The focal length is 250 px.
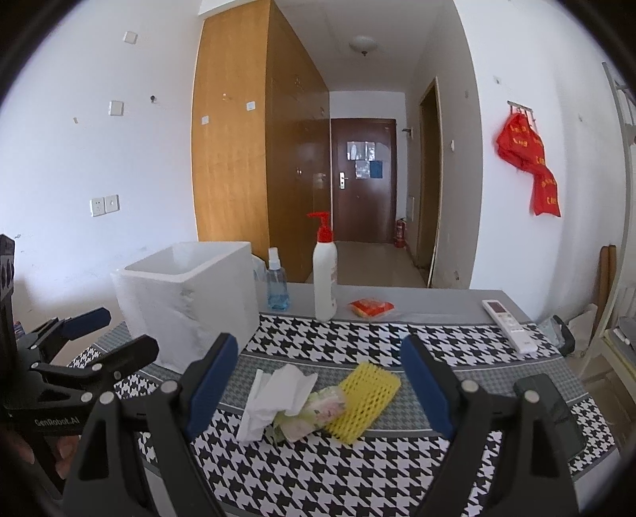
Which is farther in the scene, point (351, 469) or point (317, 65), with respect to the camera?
point (317, 65)

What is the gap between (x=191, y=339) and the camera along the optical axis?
0.264m

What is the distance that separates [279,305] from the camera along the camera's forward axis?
50.0 centimetres

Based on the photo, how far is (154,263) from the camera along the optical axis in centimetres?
35.5

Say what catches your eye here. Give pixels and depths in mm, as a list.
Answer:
- red-capped pump bottle [325,275]: 425 mm
- foam box [191,302]: 251 mm
- crumpled white tissue [274,398]: 230 mm
- grey table [437,302]: 500 mm
- red snack packet [372,308]: 453 mm
- white remote [509,324]: 355 mm

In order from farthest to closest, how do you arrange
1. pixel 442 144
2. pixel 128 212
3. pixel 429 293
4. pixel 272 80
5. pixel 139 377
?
pixel 442 144 → pixel 272 80 → pixel 128 212 → pixel 429 293 → pixel 139 377

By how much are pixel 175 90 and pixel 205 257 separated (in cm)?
155.9

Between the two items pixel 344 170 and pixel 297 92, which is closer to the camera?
pixel 297 92

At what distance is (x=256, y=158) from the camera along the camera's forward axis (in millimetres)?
1373

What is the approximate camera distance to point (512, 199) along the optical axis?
3.365 ft

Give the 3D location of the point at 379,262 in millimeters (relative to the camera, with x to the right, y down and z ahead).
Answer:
(780, -106, 3060)

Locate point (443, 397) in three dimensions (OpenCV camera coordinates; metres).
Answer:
(0.043, 0.043, 0.067)

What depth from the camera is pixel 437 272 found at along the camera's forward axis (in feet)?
6.479

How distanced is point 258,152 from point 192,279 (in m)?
1.354

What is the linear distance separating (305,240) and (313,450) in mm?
2265

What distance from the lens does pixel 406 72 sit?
7.366 ft

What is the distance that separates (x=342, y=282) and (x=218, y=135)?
1786 millimetres

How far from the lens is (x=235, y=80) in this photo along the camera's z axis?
1.191 m
